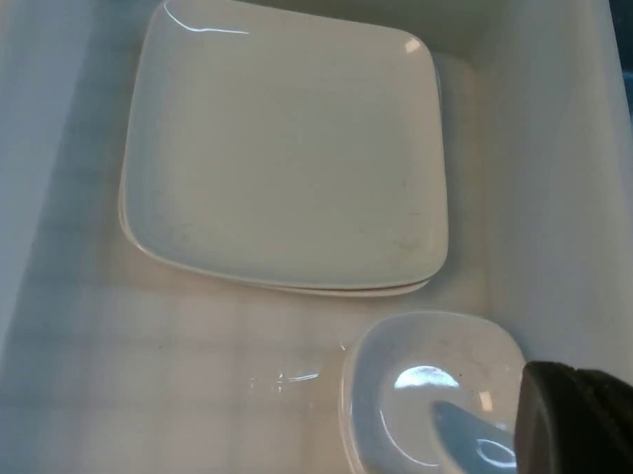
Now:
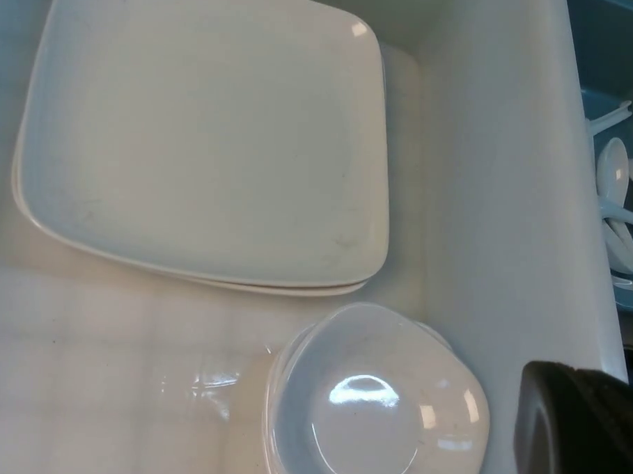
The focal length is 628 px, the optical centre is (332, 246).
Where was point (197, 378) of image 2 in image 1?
[281, 374]
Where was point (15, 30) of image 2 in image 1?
[111, 80]
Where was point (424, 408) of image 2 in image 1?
[482, 395]
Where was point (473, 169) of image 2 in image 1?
[524, 169]
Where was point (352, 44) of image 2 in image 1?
[405, 61]
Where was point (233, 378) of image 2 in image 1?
[313, 372]
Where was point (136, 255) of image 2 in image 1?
[223, 269]
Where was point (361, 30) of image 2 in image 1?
[414, 46]
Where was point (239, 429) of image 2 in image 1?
[319, 417]
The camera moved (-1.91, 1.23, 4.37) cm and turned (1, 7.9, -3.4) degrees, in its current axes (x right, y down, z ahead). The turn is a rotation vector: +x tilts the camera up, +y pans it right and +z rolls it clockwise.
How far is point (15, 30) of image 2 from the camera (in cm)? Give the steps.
Match in image 1: (111, 80)
Lens distortion: small
Without the rotation = (111, 80) rotated by (-1, -7.9, 3.4) degrees = (20, 66)
Shift in y = 66 - 30 = 36 px
Pixels from centre = 66 - 246 = -180 px
Depth = (focal length · move down - pixels from centre · move ahead) / shift = (628 · 1.23 - (-180) · 4.37) / 36 = (772.44 - (-786.6)) / 36 = 1559.04 / 36 = 43.3 cm
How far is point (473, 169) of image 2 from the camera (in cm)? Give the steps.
Match in image 1: (524, 169)
Lens distortion: small
Without the rotation = (524, 169) rotated by (-1, -7.9, 3.4) degrees = (436, 191)
Shift in x = 436 - 473 = -37 px
Pixels from centre = 436 - 332 = 104 px
Depth = (focal length · move right - pixels from centre · move ahead) / shift = (628 · (-1.91) - 104 · 4.37) / (-37) = (-1199.48 - 454.48) / (-37) = -1653.96 / (-37) = 44.7 cm
